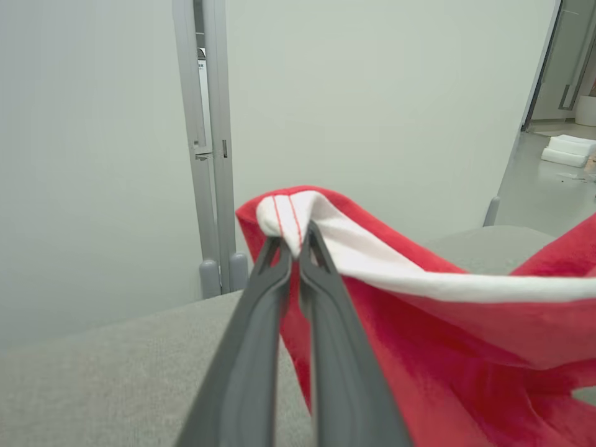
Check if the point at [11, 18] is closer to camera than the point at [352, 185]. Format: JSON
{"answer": true}
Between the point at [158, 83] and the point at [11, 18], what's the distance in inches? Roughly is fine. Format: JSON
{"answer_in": 8}
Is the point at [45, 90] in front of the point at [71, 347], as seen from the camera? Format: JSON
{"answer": false}
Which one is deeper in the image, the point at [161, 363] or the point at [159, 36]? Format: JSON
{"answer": "point at [159, 36]"}
